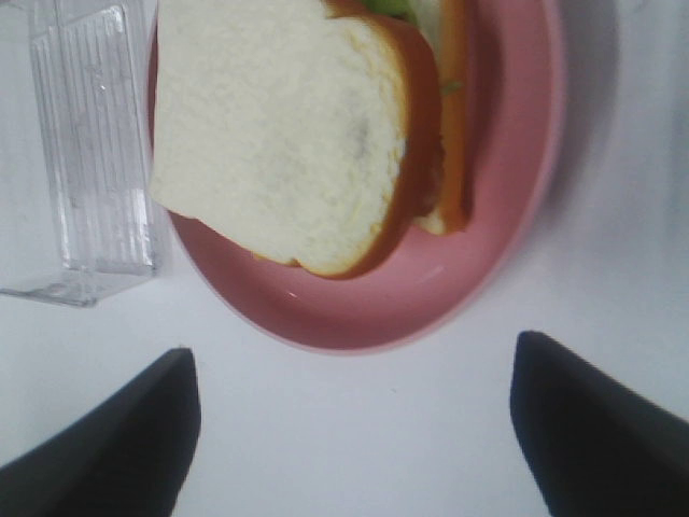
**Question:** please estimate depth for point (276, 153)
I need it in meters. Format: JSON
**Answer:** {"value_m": 0.209}

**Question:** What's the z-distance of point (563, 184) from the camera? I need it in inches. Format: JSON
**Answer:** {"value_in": 8.0}

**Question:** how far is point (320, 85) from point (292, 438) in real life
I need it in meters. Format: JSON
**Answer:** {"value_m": 0.201}

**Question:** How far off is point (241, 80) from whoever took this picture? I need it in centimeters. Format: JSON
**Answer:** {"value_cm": 21.3}

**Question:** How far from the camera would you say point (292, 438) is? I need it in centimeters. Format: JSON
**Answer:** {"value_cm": 30.3}

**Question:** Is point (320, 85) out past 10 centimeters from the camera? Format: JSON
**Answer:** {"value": true}

